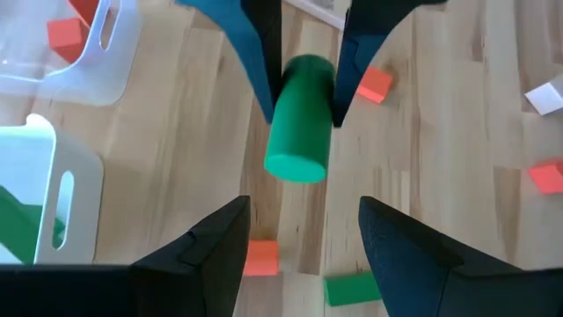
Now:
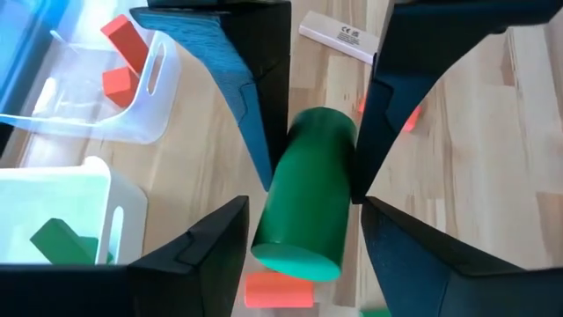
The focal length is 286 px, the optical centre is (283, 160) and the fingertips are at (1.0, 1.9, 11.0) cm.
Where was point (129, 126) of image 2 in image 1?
[81, 84]
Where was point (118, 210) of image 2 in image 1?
[66, 176]
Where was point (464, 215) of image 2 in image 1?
[427, 187]
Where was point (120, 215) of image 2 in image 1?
[69, 181]
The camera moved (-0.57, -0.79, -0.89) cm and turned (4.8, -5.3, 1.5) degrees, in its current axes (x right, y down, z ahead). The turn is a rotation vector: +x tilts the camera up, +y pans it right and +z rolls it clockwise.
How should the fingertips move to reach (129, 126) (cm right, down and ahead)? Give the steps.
Same point in image 1: (81, 84)
Lens distortion: small, but the parallax is too slight for a reliable depth
Depth by eye ≈ 27.9 cm
Right of the camera ≈ -15.2 cm
Down from the camera ≈ -3.4 cm
From the fingertips = (right, down, depth) - fingertips = (-15.2, -3.4, 27.9) - (1.0, 1.9, 11.0) = (-16.2, -5.3, 16.9) cm
Between the fingers? no
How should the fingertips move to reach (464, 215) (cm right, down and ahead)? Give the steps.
Same point in image 1: (427, 187)
Lens distortion: small
With the camera's turn undone = (427, 187) rotated by (-4.8, 5.3, -1.5) degrees = (465, 209)
Shift in y = 209 - 215 = -6 px, too small to triangulate
Depth by eye ≈ 29.1 cm
Right of the camera ≈ 18.6 cm
Down from the camera ≈ 5.6 cm
From the fingertips = (right, down, depth) - fingertips = (18.6, 5.6, 29.1) - (1.0, 1.9, 11.0) = (17.6, 3.7, 18.1) cm
Between the fingers? no
